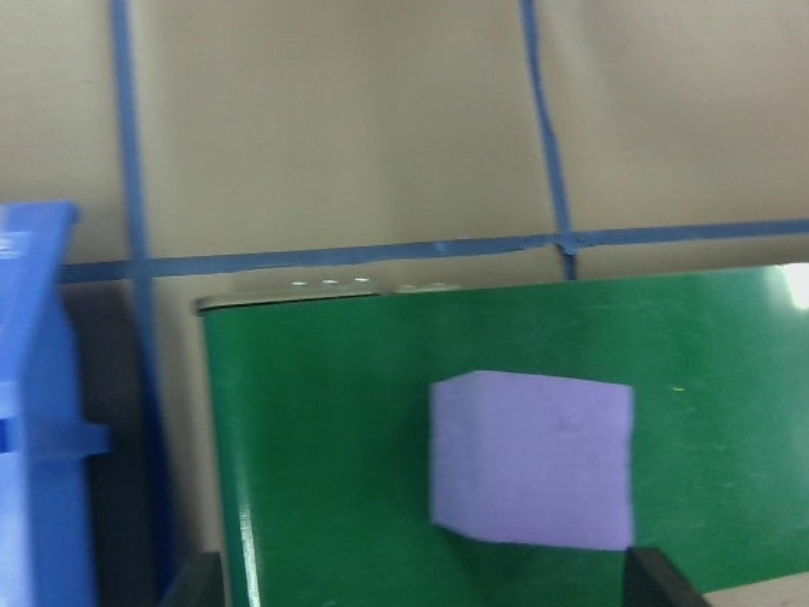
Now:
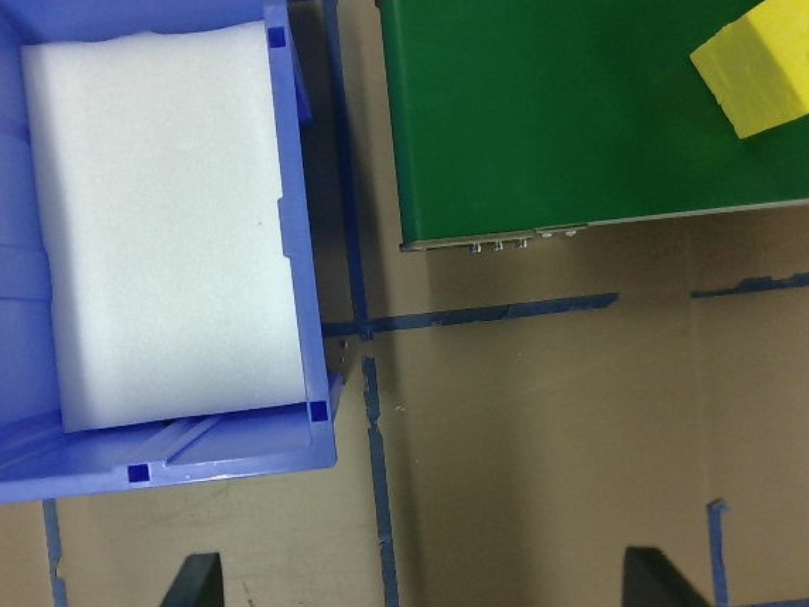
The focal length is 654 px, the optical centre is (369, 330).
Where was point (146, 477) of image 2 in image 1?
out of view
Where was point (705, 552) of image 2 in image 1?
out of view
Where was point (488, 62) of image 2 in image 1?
[355, 404]
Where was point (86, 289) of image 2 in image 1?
out of view
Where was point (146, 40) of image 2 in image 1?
out of view
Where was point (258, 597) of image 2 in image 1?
out of view
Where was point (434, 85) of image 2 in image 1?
[280, 436]
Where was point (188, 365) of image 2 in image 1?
out of view
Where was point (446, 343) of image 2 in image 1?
out of view
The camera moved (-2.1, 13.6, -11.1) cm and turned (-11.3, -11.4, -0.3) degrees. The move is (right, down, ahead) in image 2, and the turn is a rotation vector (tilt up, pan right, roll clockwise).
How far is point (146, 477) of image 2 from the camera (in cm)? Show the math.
Match in image 1: out of view, so can't triangulate
Depth ~ 34.5 cm
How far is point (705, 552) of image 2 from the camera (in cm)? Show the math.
Match in image 1: out of view, so can't triangulate
Depth ~ 47.2 cm
